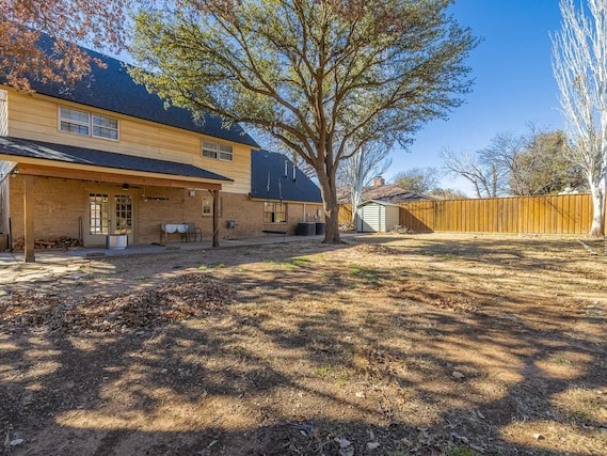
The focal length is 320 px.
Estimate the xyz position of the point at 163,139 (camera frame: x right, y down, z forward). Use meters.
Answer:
(-5.66, -3.60, 13.06)

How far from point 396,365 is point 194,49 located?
36.1 feet

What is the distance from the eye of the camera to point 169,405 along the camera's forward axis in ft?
7.63

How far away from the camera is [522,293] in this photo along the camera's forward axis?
521 cm

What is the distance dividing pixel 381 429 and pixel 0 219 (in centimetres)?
1529

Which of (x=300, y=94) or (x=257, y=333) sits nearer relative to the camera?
(x=257, y=333)

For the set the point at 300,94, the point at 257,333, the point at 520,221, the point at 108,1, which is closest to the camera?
the point at 257,333

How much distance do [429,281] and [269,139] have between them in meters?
16.5

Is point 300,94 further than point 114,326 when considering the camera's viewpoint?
Yes

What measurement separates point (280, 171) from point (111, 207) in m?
11.3

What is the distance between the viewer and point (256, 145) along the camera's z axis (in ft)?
54.3

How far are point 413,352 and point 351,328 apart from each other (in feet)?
2.68

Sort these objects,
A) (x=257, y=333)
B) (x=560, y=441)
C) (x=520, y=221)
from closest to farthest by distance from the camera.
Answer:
1. (x=560, y=441)
2. (x=257, y=333)
3. (x=520, y=221)

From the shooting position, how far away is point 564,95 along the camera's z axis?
54.3 ft

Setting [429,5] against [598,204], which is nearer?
[429,5]

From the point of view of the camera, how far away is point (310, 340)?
11.2ft

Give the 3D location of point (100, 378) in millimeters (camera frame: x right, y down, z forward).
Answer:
(-1696, 1260, 2707)

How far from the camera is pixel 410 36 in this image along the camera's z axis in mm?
10285

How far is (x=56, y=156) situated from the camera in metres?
8.40

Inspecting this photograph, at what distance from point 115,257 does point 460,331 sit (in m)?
9.07

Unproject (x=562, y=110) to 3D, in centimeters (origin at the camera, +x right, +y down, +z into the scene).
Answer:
(1396, -632, 1690)

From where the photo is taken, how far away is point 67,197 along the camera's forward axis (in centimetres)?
1067

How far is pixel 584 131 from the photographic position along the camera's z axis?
633 inches
